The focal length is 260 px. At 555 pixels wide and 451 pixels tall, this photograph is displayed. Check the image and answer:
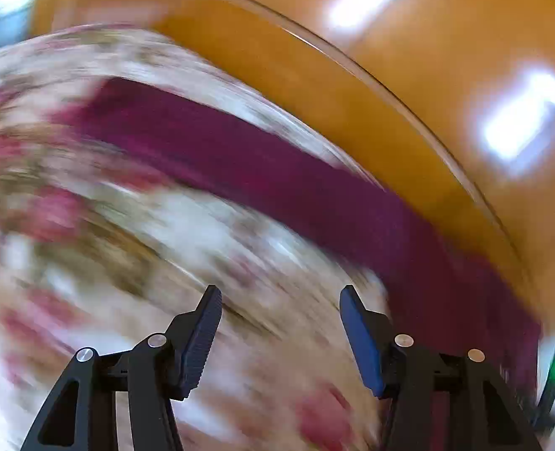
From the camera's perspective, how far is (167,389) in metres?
0.060

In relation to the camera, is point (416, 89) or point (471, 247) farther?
point (471, 247)

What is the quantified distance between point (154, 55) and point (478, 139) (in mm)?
591

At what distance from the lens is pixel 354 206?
321mm

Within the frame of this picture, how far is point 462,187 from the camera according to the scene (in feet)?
1.433

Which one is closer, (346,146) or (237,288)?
(237,288)

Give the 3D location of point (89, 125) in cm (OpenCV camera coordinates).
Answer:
(-18.8, -10.0, 19.4)

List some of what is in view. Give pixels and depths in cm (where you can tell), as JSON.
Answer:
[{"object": "white floral-print cloth", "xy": [72, 240], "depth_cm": 13.6}, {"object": "magenta band", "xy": [265, 173]}, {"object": "orange-brown wood worktop", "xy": [408, 72], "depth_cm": 34.6}]

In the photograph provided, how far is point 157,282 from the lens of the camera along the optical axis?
16.0 cm

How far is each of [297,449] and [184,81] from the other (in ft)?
1.419

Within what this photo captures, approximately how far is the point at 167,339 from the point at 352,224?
10.51 inches

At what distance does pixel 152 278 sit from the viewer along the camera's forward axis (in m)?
0.160

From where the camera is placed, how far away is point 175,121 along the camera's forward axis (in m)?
0.256

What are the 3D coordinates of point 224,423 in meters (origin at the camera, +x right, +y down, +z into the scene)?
(-0.034, 0.123, 0.124)

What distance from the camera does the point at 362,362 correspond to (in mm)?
80

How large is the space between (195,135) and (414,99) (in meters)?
0.370

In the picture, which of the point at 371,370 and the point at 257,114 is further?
the point at 257,114

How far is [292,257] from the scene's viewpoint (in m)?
0.243
